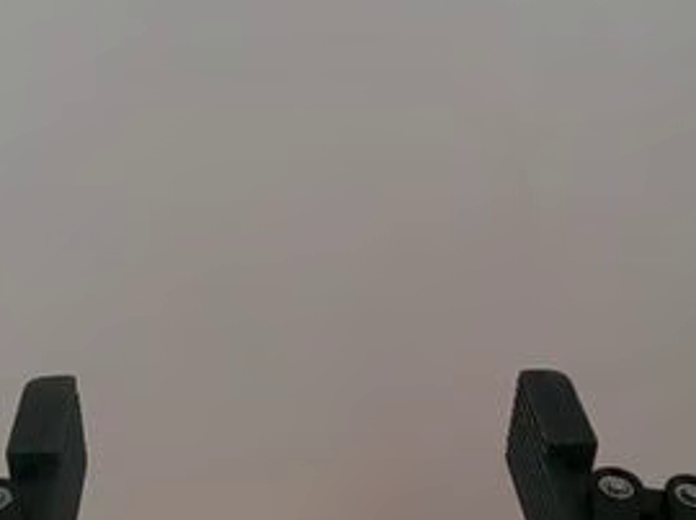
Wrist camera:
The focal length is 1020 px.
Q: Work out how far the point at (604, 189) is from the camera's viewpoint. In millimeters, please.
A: 528 millimeters or so.
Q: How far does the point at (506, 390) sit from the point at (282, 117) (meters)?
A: Roughly 0.190 meters.
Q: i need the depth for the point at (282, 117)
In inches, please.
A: It's roughly 17.3 inches from the lens.
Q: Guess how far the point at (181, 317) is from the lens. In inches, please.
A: 17.2 inches, roughly.
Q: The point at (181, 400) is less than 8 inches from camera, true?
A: No.
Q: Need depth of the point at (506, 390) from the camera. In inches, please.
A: Around 20.7 inches.
